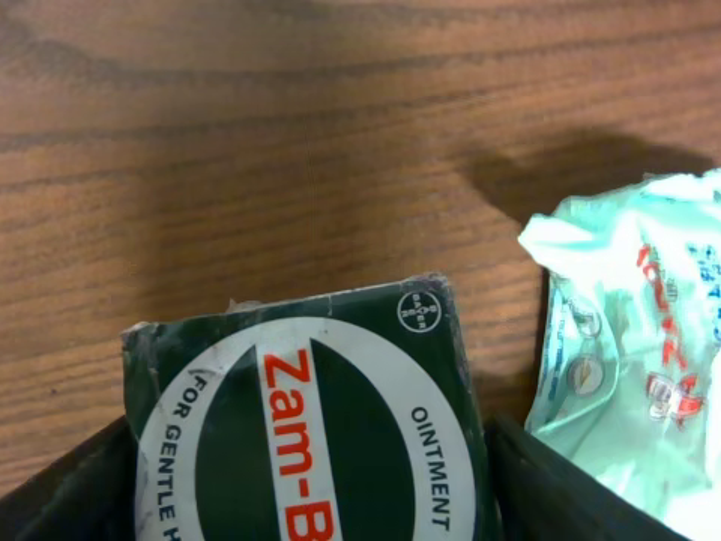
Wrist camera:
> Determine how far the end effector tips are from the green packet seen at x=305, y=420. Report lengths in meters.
0.021 meters
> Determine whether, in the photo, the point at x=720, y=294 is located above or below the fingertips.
above
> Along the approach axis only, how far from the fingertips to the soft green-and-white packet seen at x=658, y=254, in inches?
1.4 inches
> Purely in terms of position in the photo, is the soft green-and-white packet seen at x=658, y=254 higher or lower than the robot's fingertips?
higher
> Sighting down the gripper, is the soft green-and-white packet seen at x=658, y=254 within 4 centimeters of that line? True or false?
false
